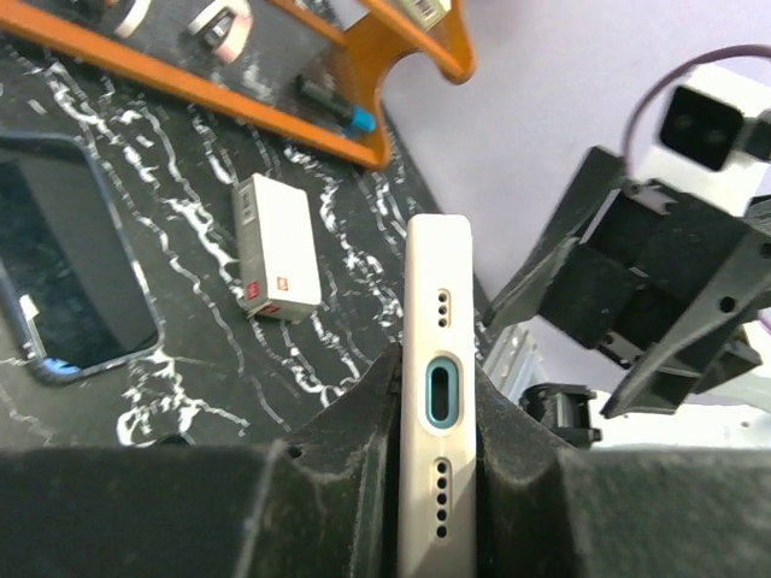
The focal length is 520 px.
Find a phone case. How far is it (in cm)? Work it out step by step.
Position in the image: (54, 372)
Opposite edges: (5, 132), (105, 370)
Apparent span = √((105 − 5)² + (370 − 132)²) = 258 px
True span ≈ 15.2 cm
Distance from the camera = focal length × true span / apparent span = 520 × 15.2 / 258 = 30.6 cm
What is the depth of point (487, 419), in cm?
9.2
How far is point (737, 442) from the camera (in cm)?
50.7
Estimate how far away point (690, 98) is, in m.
0.264
